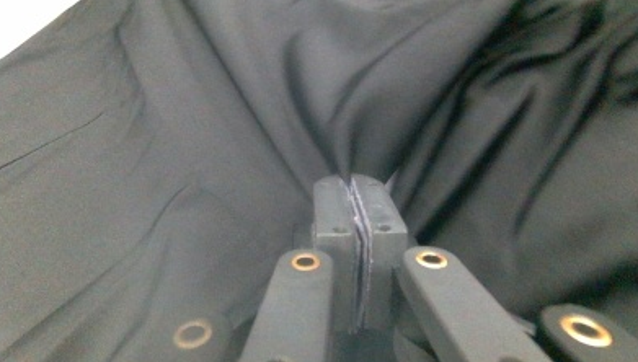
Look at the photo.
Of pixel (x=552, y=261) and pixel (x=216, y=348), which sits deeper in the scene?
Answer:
Pixel (x=552, y=261).
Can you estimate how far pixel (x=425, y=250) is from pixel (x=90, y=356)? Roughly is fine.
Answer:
4 in.
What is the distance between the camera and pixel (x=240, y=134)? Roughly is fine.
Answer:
5 in.
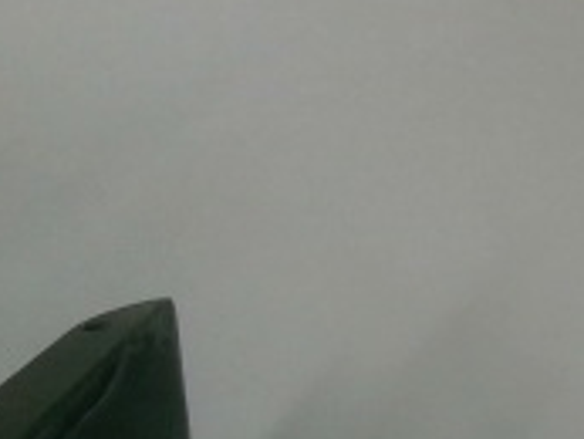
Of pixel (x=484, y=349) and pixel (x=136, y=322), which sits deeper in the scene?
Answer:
Pixel (x=484, y=349).
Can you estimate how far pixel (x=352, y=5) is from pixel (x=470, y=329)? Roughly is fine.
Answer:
4 in.
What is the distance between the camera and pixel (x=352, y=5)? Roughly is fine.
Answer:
8 in.
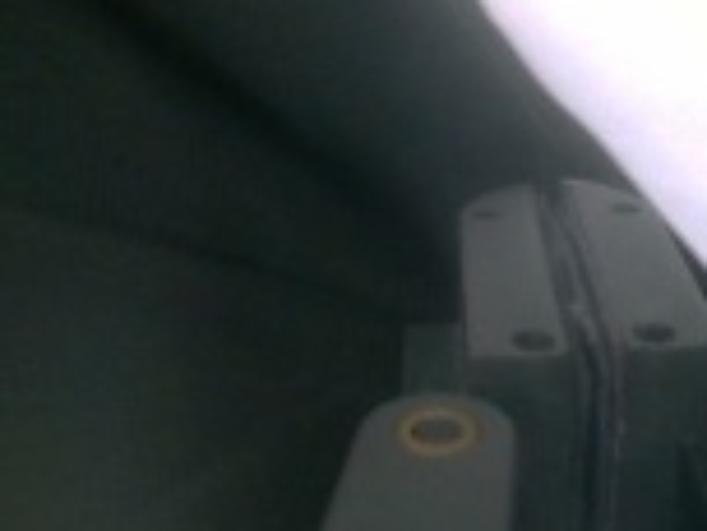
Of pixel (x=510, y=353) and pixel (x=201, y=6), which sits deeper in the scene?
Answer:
Pixel (x=201, y=6).
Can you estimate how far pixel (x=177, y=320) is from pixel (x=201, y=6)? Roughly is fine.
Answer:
2 in.
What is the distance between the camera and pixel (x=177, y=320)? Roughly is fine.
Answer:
7 in.
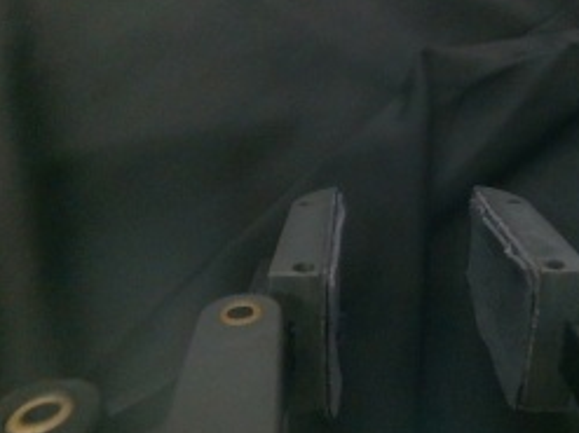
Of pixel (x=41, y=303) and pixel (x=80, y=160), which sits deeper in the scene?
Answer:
Pixel (x=80, y=160).
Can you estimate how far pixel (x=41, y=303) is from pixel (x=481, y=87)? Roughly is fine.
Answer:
6 in.
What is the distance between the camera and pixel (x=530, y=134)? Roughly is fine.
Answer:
6 in.
